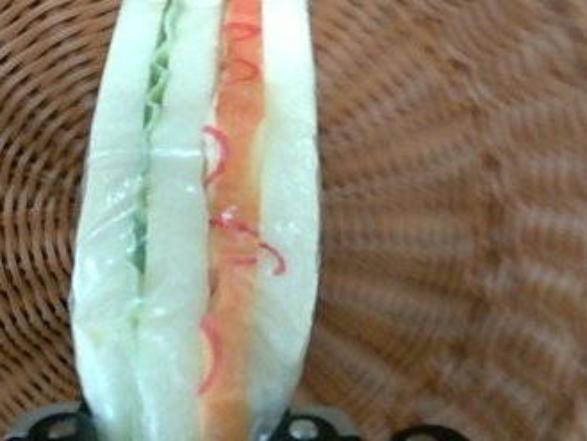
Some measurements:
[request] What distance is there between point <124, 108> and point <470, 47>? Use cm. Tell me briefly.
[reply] About 12.6 cm apart.
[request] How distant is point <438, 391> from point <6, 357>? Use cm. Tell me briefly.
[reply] I'd say 15.5 cm.
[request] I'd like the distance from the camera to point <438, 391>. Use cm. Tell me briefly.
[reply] Roughly 25.5 cm from the viewpoint.
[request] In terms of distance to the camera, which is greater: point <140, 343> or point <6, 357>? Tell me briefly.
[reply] Looks like point <6, 357>.
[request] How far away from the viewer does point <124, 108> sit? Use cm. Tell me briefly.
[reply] Point <124, 108> sits about 14.4 cm away.
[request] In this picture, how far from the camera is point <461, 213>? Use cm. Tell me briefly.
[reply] 24.5 cm or so.
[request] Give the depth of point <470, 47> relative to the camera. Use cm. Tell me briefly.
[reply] 22.2 cm from the camera.
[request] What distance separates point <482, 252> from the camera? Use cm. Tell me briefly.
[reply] Roughly 24.6 cm from the viewpoint.
